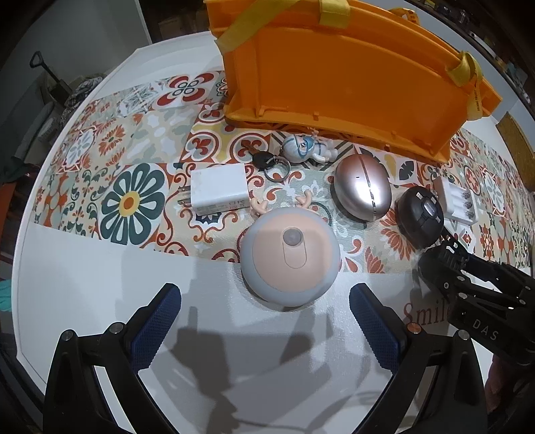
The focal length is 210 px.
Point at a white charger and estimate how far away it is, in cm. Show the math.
Pixel: (218, 189)
Edge pixels: (189, 193), (247, 184)
Size in pixels = √((247 − 189)² + (193 − 184)²) = 59 px
True size ≈ 4.6 cm
Distance = focal length × true size ÷ size in pixels = 210 × 4.6 ÷ 59 = 16.4 cm
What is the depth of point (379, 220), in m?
0.171
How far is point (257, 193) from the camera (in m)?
0.180
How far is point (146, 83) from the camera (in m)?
0.264
